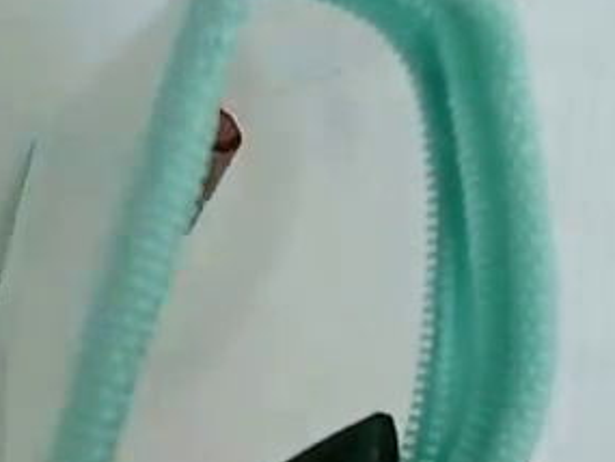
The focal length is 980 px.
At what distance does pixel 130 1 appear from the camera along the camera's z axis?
296 millimetres

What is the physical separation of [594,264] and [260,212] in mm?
99

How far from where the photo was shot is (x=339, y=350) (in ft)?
0.92

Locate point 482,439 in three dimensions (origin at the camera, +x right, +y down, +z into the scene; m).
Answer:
(0.022, 0.027, 0.123)

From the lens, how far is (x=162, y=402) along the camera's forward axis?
0.917 ft

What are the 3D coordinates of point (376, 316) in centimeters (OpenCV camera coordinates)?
(2.0, 2.5, 28.1)

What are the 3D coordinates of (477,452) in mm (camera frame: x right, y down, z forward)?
(21, 28, 121)

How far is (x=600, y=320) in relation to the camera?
27.8 cm

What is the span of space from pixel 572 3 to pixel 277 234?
0.11 metres

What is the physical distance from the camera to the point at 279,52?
287mm

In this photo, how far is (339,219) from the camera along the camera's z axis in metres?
0.28

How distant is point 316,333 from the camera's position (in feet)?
0.92

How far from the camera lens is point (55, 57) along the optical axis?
0.971ft

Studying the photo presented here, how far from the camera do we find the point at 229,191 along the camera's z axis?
284 millimetres

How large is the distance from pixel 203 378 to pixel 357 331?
4.5 centimetres
